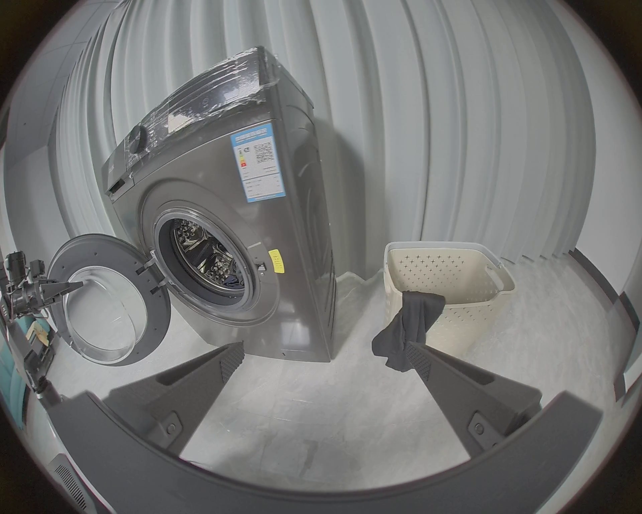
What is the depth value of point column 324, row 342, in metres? 0.498 m.
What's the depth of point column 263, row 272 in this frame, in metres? 0.368 m.
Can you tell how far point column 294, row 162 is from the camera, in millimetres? 256 mm.
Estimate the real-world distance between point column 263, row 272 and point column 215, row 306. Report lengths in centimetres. 26.1 cm.
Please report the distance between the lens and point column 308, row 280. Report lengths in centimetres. 35.6 cm.
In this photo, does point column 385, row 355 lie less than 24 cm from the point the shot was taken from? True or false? False.
